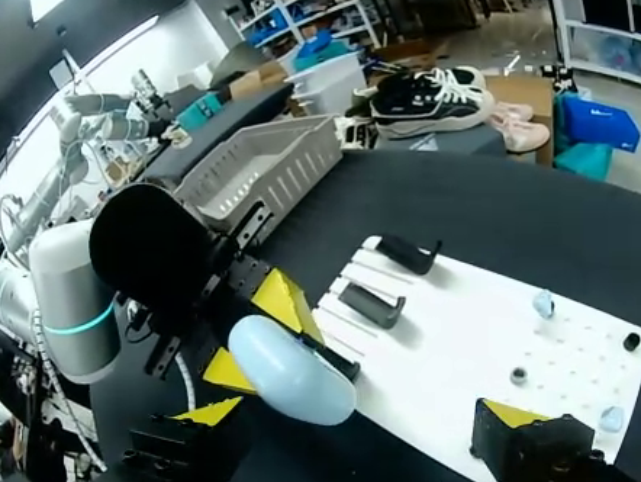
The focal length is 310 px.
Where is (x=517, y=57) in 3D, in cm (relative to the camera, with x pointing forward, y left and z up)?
(225.8, -187.1, 201.5)

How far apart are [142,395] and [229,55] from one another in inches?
176.34

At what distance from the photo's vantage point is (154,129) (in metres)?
1.27

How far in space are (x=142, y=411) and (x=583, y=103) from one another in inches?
63.56

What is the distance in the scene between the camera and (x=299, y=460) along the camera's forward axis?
210 mm

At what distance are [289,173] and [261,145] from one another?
0.28 m

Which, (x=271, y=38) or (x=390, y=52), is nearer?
(x=390, y=52)

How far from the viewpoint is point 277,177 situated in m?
0.44

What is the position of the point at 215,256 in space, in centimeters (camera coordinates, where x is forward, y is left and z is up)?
(18.2, 6.5, -0.8)

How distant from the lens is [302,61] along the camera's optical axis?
2.35 metres

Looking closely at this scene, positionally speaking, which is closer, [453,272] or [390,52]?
[453,272]

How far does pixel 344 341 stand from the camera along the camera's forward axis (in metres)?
0.26

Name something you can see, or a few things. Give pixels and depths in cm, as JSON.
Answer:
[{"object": "case", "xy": [292, 369], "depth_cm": 9.4}]

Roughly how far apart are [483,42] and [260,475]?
169.23 inches

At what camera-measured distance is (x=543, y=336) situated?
17.7 centimetres

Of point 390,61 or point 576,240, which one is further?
point 390,61

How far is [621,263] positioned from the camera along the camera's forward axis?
6.93 inches

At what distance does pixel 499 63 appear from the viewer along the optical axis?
226.0 centimetres
